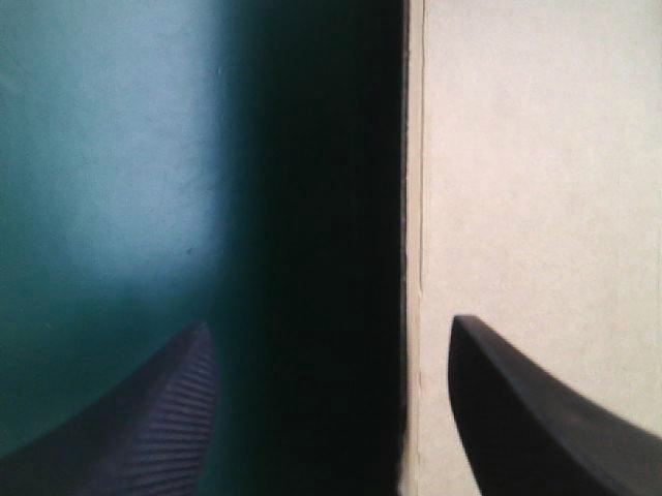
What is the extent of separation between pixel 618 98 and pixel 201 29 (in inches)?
9.26

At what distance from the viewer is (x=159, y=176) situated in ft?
0.546

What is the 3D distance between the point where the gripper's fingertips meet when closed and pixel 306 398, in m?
0.082

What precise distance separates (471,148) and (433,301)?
7.3cm

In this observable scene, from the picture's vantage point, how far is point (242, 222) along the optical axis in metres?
0.181

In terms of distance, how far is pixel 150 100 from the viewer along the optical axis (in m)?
0.164

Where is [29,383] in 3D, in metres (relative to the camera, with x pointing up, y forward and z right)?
(-0.047, 0.150, -0.086)

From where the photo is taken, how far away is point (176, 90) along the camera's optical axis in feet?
0.552

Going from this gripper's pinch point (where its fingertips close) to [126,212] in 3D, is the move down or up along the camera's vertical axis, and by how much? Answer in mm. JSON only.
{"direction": "up", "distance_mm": 35}

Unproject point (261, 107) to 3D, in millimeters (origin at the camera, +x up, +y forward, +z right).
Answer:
(41, 183, -23)

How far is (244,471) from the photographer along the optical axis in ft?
0.600

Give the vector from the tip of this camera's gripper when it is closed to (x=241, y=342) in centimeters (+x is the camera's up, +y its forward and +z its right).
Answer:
(-1.1, 6.2, -3.2)

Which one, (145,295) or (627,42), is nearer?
(145,295)

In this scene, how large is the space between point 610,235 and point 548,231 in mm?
52

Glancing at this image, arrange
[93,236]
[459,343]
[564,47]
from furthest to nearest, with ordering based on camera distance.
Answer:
[564,47] > [93,236] > [459,343]

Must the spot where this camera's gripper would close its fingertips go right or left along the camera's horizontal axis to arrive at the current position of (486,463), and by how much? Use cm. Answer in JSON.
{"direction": "right", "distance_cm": 2.9}

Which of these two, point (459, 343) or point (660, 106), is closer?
point (459, 343)

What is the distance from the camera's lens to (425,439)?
0.225 metres

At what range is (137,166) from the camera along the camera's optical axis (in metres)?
0.163

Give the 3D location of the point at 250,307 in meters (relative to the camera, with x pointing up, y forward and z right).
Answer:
(-0.030, 0.183, -0.027)

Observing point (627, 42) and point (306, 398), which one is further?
point (627, 42)

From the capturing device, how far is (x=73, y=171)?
15.4 cm

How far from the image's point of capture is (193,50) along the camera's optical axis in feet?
0.560

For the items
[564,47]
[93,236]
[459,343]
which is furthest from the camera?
[564,47]

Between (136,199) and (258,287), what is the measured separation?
0.170 feet

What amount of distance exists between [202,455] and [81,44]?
0.397 feet

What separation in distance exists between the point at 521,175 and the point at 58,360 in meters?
0.212
